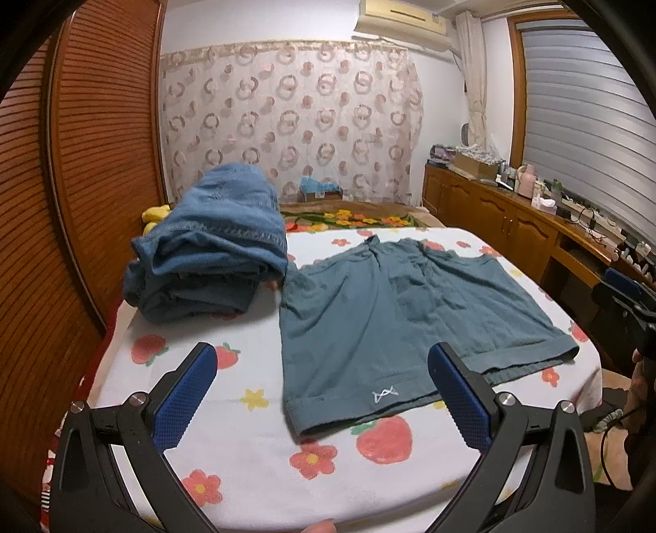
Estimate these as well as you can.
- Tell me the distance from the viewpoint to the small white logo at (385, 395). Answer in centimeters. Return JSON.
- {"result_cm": 18.7}
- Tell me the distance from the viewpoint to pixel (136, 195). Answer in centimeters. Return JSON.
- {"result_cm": 78.3}
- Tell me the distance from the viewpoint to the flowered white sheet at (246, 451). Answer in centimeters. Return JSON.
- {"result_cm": 14.9}
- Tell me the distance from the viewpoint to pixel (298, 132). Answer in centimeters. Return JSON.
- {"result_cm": 175.1}
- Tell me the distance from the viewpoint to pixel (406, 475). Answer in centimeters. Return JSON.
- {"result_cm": 13.2}
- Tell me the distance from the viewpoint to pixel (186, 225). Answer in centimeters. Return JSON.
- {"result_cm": 22.8}
